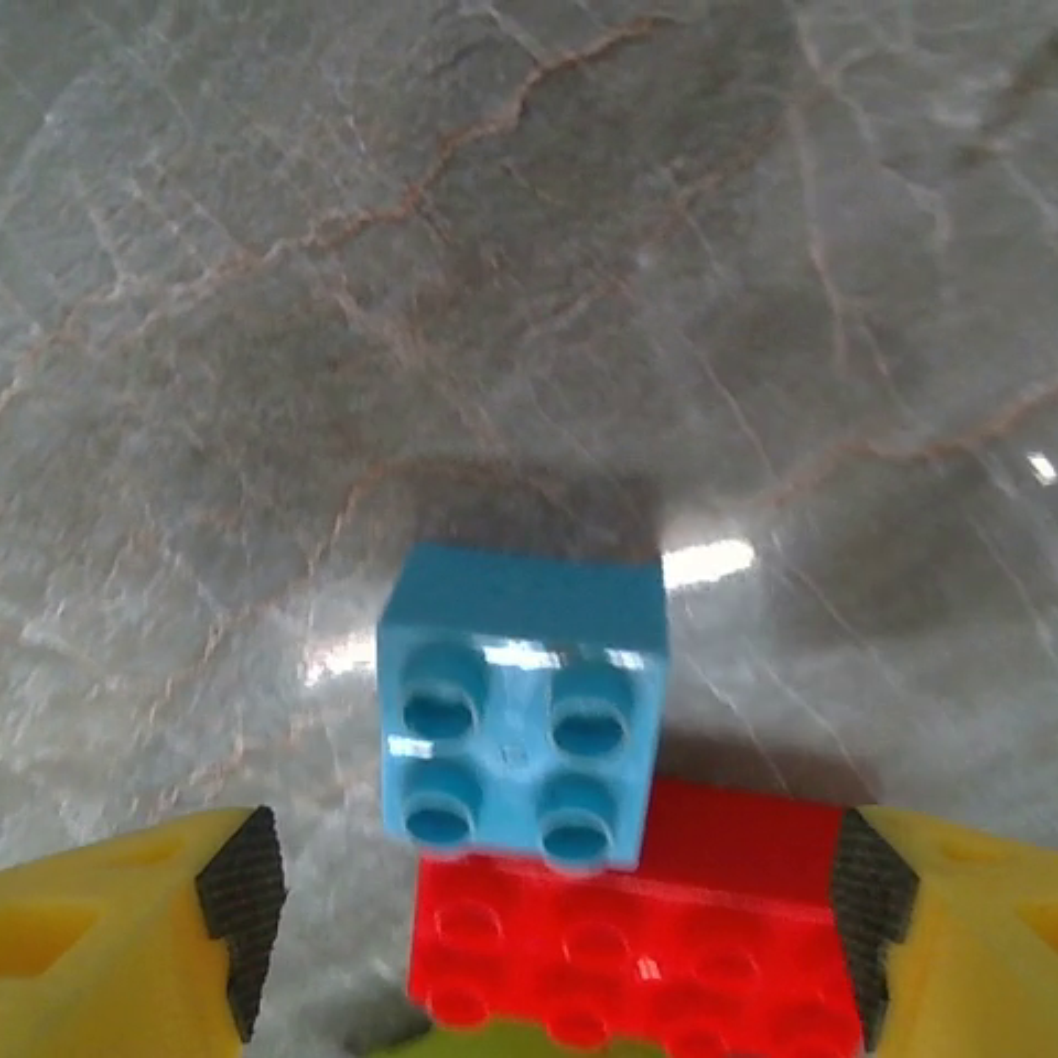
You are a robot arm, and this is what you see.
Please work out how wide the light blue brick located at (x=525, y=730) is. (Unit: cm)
3.1 centimetres

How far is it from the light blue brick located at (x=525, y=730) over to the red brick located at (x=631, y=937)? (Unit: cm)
3.6 centimetres

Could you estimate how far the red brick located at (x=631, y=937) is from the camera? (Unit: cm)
11.0 centimetres

